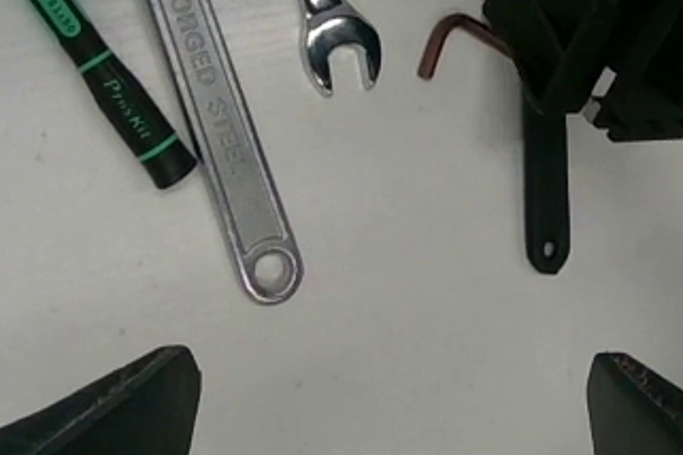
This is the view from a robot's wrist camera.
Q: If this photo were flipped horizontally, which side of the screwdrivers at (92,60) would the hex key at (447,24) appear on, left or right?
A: Left
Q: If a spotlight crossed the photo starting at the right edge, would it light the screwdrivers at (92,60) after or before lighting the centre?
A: After
